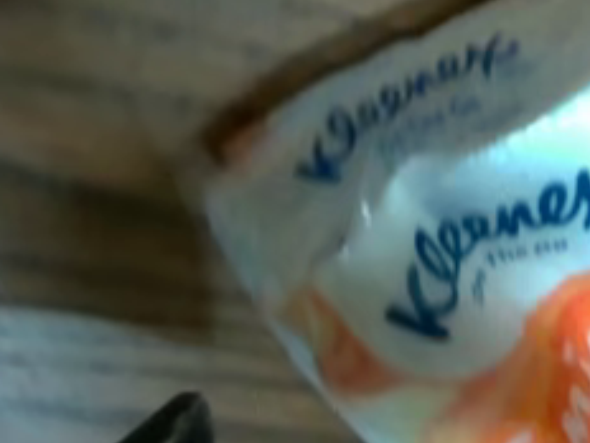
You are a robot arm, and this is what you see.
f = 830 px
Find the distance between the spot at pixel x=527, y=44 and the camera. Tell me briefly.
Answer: Approximately 8.8 centimeters.
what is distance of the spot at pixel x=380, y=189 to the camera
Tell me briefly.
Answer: 8.7 centimeters or so.
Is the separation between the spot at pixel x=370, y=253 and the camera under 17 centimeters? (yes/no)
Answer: Yes
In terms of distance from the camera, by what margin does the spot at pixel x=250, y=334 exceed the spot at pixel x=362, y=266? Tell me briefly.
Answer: Looks like 2.3 centimeters.
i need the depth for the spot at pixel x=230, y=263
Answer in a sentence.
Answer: The spot at pixel x=230, y=263 sits about 10.3 centimeters away.
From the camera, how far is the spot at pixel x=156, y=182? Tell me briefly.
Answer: About 9.6 centimeters.
